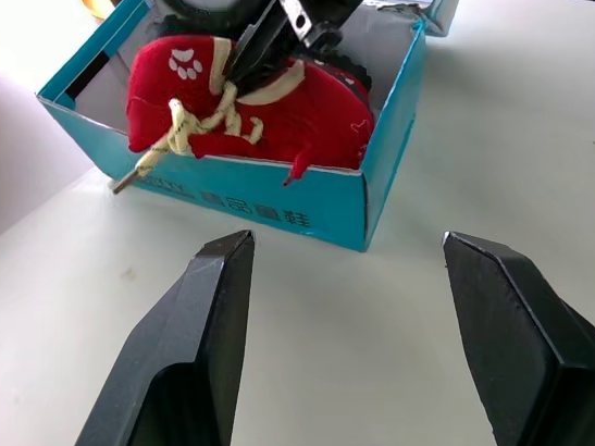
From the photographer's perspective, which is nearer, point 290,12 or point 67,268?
point 290,12

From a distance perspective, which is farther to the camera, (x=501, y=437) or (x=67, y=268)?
(x=67, y=268)

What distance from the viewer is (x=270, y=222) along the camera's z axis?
28.5 centimetres

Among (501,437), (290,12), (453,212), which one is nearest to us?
(501,437)

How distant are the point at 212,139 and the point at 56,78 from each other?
0.471 ft

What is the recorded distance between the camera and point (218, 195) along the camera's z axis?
0.933 ft

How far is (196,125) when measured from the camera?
232 millimetres

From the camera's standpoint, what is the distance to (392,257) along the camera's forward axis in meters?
0.260

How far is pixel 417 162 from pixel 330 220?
0.088 metres

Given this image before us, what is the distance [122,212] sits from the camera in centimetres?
32.1

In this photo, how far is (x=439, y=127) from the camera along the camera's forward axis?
30.8cm

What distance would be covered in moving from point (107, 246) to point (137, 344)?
0.265 metres

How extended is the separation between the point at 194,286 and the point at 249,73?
175mm

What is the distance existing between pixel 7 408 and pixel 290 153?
0.224 metres

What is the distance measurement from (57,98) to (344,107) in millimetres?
201

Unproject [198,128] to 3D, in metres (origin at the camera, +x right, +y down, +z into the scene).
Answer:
(-0.053, -0.051, 0.233)

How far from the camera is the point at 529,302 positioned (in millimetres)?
66

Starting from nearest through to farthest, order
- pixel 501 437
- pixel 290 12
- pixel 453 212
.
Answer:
pixel 501 437 < pixel 290 12 < pixel 453 212

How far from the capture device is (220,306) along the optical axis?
0.229ft

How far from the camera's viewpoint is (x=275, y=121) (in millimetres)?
239

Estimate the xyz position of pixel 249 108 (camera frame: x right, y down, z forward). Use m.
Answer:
(-0.026, -0.063, 0.238)

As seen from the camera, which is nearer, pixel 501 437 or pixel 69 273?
pixel 501 437

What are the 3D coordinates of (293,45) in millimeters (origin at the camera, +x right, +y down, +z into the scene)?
(-2, -90, 217)
